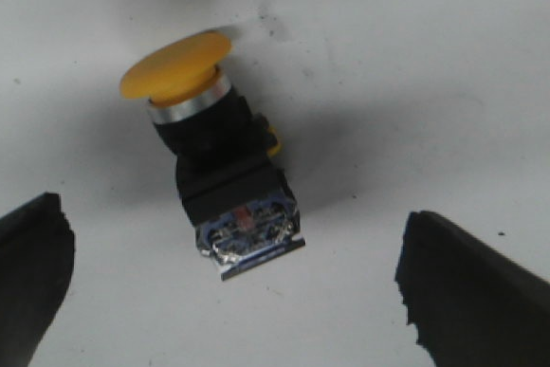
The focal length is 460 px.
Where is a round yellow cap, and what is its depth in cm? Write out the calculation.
Location: (175, 73)
Edge pixels: (128, 97), (230, 46)
Span in the image = √((230 - 128)² + (97 - 46)²) = 114 px
True span ≈ 3.5 cm
Distance from the camera = focal length × true span / span in the image = 460 × 3.5 / 114 = 14.1 cm
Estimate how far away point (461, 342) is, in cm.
8.1
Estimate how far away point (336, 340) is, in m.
0.20
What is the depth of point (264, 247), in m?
0.15
